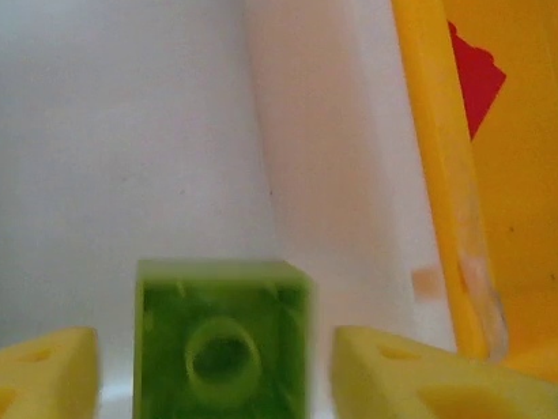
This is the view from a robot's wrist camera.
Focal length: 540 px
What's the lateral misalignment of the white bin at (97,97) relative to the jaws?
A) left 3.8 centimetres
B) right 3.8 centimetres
A
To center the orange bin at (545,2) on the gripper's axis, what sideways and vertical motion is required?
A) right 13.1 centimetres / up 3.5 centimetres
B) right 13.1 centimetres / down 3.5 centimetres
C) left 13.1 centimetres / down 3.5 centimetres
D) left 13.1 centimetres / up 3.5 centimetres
A
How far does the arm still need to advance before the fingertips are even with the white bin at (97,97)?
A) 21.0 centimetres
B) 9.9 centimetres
B
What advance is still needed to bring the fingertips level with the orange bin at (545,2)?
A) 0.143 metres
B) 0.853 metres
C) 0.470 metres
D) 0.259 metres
A
